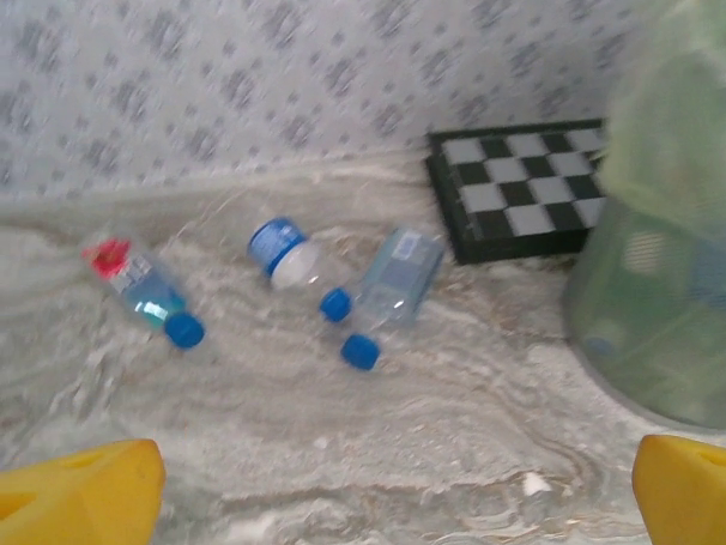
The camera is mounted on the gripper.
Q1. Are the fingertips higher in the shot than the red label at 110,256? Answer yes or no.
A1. No

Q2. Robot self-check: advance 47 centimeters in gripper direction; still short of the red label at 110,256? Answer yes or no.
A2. No

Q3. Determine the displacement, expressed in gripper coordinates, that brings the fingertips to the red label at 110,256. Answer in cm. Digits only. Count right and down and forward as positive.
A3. -26.6, 9.0, 33.5

